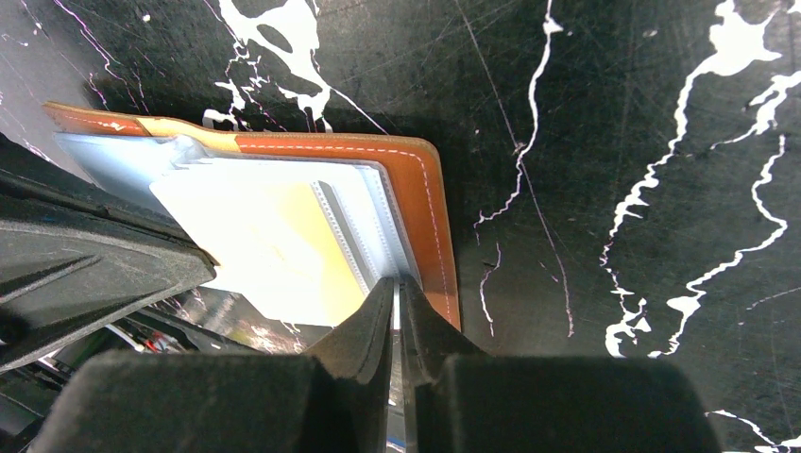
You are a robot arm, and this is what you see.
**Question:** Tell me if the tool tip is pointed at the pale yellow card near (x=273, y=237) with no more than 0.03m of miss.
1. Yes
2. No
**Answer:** 2.

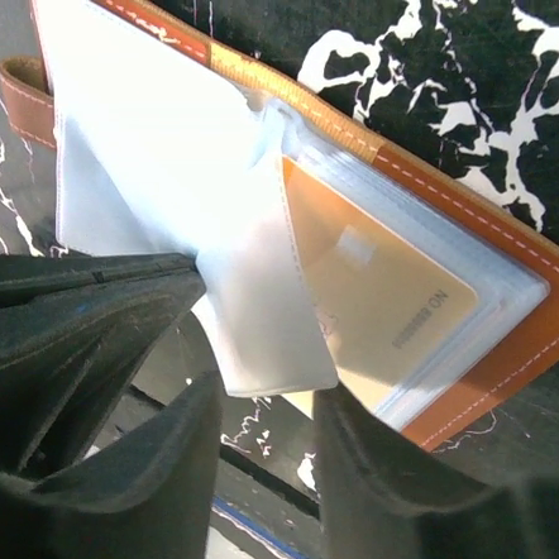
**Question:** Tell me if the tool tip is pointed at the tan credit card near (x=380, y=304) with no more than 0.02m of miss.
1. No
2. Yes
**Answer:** 1.

